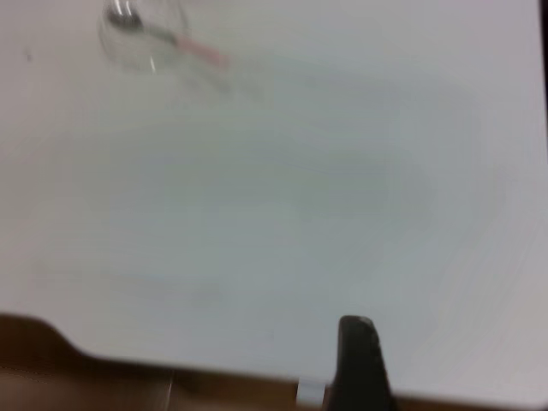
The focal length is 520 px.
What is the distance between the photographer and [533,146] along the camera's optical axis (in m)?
0.509

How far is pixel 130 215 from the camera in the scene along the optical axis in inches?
18.39

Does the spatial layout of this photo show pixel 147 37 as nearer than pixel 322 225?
No

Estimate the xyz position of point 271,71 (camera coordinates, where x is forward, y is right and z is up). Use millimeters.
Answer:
(519, 2, 138)

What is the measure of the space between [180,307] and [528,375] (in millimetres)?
300

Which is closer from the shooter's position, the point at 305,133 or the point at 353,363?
the point at 353,363

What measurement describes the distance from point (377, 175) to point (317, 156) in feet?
0.195

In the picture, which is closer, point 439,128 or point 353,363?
point 353,363

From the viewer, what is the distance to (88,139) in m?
0.487

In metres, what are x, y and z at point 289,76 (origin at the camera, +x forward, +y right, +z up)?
(0.518, 0.020, 0.133)

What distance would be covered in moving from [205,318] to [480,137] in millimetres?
313

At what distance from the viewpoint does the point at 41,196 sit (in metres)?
0.468

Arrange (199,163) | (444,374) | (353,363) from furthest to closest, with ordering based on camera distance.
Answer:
(199,163) > (444,374) > (353,363)

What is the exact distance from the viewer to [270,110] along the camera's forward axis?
0.507m

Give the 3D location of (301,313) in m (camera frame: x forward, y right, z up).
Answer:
(0.449, 0.028, -0.089)

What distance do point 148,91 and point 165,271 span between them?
17.8cm

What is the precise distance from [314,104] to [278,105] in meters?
0.035

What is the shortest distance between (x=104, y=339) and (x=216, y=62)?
281 millimetres

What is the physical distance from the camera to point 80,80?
1.654 feet

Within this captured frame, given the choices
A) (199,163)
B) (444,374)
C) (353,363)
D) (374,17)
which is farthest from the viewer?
(374,17)

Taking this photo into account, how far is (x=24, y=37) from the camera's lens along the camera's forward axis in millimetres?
514

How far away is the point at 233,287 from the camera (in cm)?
45.2

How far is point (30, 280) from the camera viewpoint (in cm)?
44.5
